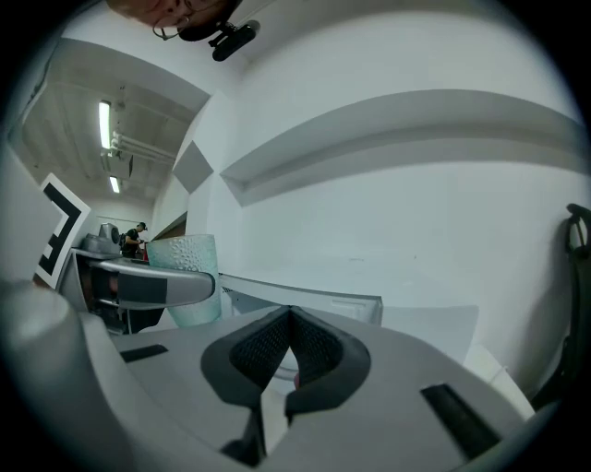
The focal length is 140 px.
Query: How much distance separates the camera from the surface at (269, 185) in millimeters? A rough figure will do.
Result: ~631 mm
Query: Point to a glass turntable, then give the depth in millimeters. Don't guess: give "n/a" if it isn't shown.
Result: n/a
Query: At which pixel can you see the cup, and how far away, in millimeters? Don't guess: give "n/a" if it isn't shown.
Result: (185, 264), 103 mm
